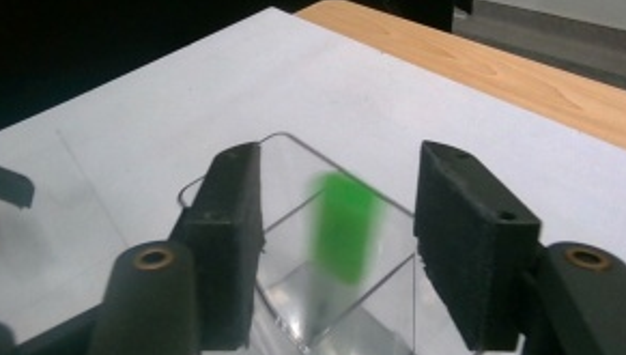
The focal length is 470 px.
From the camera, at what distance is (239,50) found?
0.52 m

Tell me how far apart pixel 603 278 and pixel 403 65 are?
0.40 meters

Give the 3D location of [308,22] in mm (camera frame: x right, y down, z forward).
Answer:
(-5, -183, 544)

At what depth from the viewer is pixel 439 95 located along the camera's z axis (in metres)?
0.40

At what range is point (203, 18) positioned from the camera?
3.359 ft

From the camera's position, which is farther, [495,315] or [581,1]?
[581,1]

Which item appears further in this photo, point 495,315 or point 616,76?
point 616,76

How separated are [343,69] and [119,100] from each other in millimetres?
230

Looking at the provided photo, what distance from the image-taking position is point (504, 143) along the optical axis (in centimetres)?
34.5

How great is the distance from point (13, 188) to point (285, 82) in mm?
247

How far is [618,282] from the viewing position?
0.07m

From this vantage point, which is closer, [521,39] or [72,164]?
[72,164]

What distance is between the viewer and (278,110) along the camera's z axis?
418 millimetres

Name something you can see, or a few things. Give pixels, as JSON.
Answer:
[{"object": "green marker", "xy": [340, 226]}]

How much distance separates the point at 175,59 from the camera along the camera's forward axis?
0.52 meters

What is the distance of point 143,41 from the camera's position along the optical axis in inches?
37.12

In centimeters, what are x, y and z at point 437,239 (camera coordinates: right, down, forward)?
(2.5, 1.2, 9.5)

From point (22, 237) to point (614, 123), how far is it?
464mm
